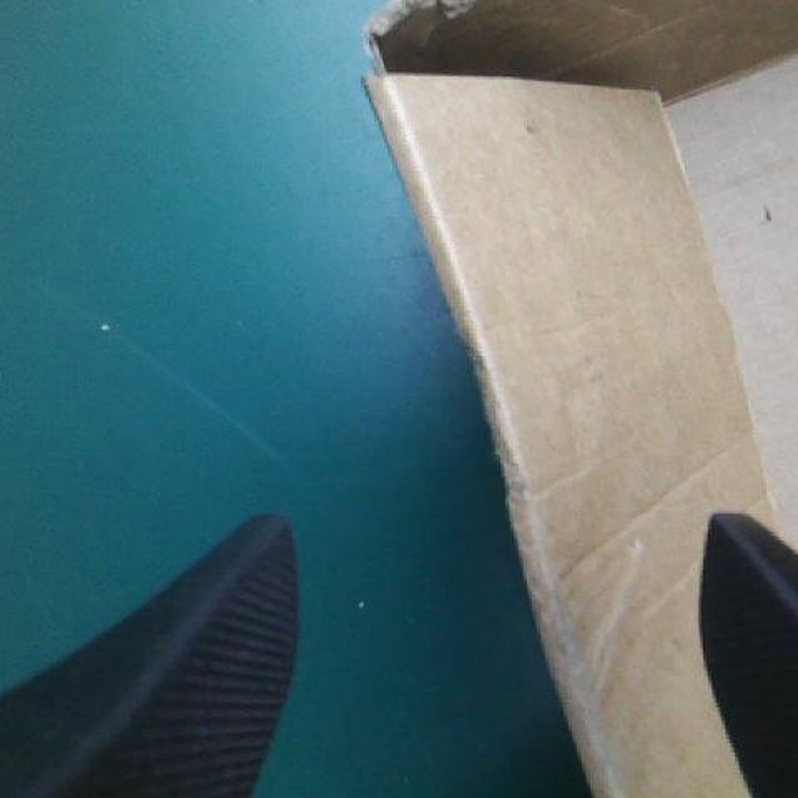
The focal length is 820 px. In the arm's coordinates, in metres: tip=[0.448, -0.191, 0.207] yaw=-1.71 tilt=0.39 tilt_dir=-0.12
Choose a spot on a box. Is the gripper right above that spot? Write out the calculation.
Box: at (783, 336)
Going straight down, the gripper lands at: (507, 473)
Offset right in the picture ≈ 0.083 m
Offset up in the picture ≈ 0.039 m
Picture right, in the arm's axes = (cos(yaw), sin(yaw)) = (cos(-1.71), sin(-1.71)) = (-0.139, -0.990)
Picture up, in the arm's axes = (-sin(yaw), cos(yaw)) = (0.990, -0.139)
Move = offset right × picture right + offset up × picture up = 0.083 × (-0.139, -0.990) + 0.039 × (0.990, -0.139) = (0.027, -0.088) m
Goal = tip + move = (0.448, -0.191) + (0.027, -0.088) = (0.475, -0.279) m
Distance to move = √(0.027² + (-0.088)²) = 0.092 m
Lined up (within 0.02 m)? 0.092 ≥ 0.02, so no
